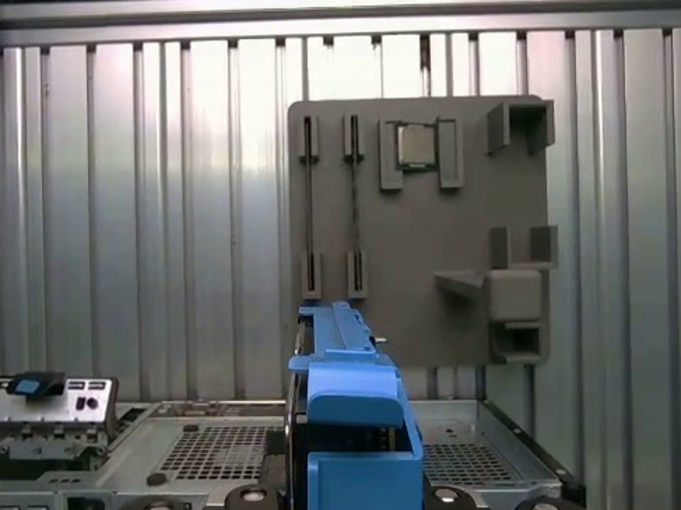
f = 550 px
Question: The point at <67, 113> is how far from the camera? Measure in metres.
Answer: roughly 0.447 metres

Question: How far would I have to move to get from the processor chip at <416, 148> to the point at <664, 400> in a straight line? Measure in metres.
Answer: roughly 0.291 metres

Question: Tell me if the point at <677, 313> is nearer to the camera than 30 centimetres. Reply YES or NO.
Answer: NO

